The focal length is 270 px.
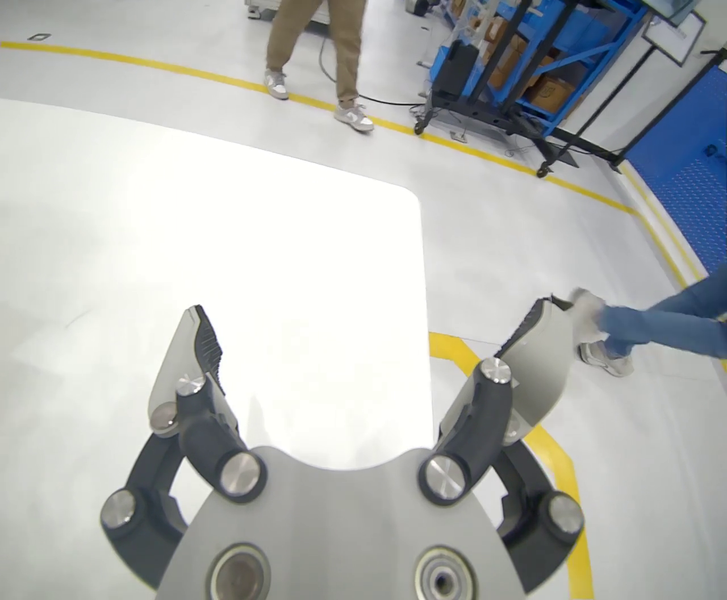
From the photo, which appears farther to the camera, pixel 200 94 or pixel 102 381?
pixel 200 94

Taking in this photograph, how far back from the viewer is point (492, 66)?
1613mm

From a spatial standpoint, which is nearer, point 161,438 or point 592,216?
point 161,438

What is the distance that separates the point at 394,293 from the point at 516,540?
275 millimetres

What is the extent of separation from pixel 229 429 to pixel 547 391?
0.297ft

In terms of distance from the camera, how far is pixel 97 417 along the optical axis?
0.694 feet

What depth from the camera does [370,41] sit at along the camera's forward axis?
8.187 ft

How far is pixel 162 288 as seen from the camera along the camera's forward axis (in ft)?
0.89

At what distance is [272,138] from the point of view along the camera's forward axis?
1.41 meters

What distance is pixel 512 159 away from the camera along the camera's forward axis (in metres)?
1.89

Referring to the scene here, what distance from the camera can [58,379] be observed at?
21.6 centimetres

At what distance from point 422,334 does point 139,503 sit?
28.2cm

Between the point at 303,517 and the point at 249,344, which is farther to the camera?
the point at 249,344

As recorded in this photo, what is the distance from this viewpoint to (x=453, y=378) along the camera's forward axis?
97.7cm

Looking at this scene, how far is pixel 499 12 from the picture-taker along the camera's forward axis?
179.4cm

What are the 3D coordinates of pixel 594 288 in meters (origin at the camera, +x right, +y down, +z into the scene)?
(1.357, -0.024, 1.403)

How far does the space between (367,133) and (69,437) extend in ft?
5.97

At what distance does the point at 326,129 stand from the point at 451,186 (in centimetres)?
79.8

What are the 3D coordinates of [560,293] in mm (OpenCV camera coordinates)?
(1077, 5, 1317)

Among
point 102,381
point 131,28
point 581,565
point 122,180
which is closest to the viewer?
point 102,381

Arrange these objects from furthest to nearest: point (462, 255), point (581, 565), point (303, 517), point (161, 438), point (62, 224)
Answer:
point (462, 255)
point (581, 565)
point (62, 224)
point (161, 438)
point (303, 517)

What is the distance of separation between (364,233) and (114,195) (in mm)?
298

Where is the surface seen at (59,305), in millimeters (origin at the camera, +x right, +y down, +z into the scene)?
(-266, 12, 242)
